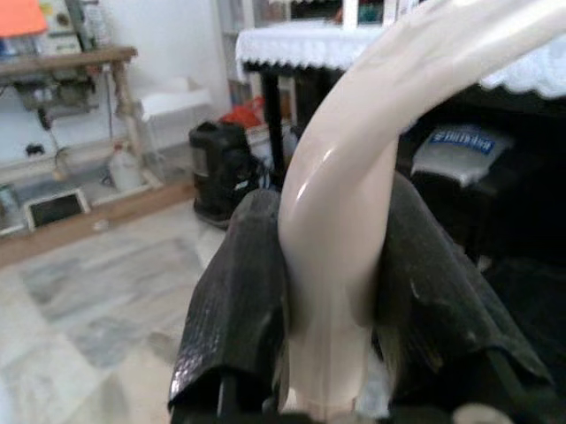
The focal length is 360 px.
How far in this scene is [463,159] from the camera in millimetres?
827

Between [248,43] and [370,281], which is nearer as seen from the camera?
[370,281]

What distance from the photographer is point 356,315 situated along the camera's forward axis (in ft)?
0.24

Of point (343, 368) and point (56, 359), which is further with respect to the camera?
point (56, 359)

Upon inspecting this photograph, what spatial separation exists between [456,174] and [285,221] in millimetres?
837

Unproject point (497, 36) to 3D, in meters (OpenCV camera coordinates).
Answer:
(0.042, -0.033, 0.070)

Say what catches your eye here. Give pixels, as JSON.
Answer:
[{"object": "dustpan handle", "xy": [353, 177]}]

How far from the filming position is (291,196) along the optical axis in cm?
6.2

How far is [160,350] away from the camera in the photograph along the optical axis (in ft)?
3.21

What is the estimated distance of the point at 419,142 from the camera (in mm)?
942

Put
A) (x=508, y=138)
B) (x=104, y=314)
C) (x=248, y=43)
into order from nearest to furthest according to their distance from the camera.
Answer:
(x=508, y=138), (x=104, y=314), (x=248, y=43)

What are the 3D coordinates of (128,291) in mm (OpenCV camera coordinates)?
(-512, 288, 1186)

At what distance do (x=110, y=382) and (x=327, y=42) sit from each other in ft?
3.73

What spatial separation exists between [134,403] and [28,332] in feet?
1.51

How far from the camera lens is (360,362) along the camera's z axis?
9.0cm

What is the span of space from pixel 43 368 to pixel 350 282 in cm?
118.4

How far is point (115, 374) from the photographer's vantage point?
36.53 inches

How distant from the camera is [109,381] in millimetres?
913
